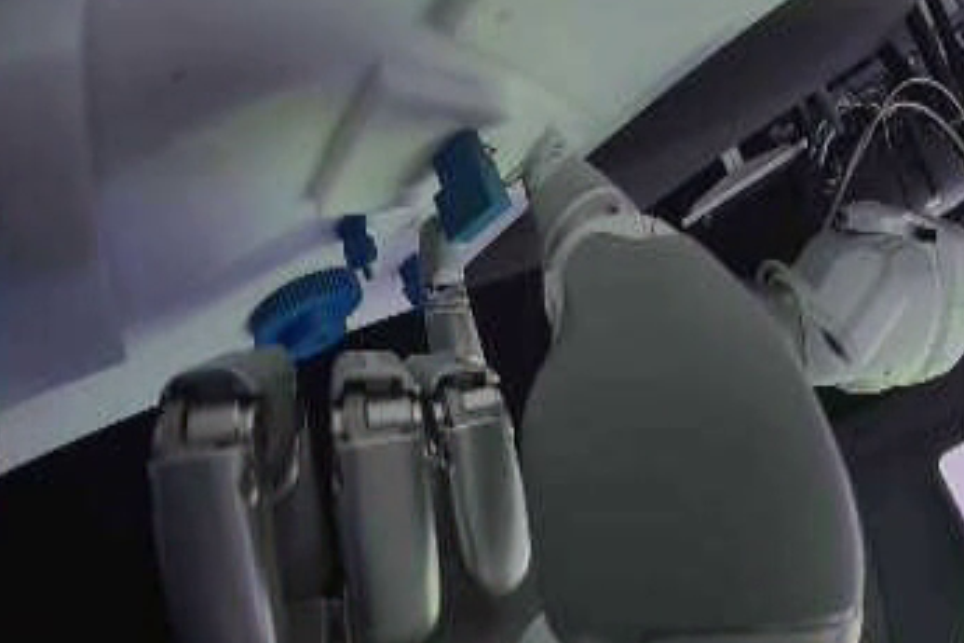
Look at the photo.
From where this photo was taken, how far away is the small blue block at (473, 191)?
11.5 cm

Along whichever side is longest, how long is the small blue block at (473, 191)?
3.0 cm

